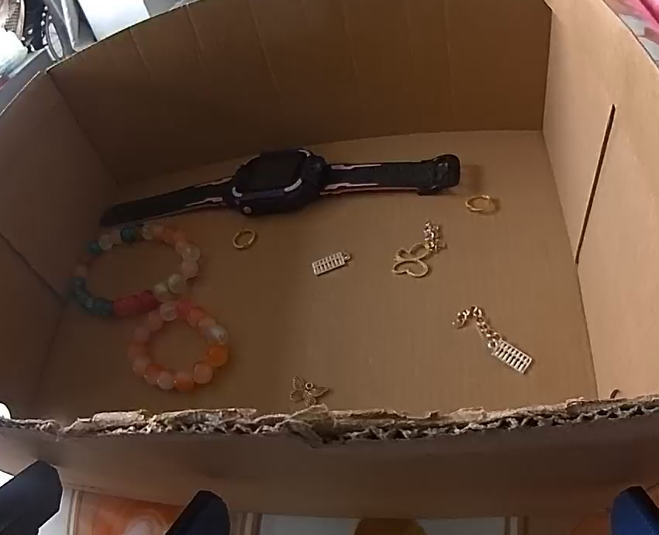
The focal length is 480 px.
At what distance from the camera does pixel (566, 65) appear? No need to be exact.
Roughly 7 in from the viewpoint.
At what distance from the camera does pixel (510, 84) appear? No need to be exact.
Roughly 9 in from the viewpoint.
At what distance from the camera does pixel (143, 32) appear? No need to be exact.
Roughly 9 in from the viewpoint.
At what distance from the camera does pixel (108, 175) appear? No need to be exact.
Roughly 12 in from the viewpoint.
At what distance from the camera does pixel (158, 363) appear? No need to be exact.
Roughly 9 in from the viewpoint.
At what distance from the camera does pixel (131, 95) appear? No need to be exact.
Roughly 11 in from the viewpoint.
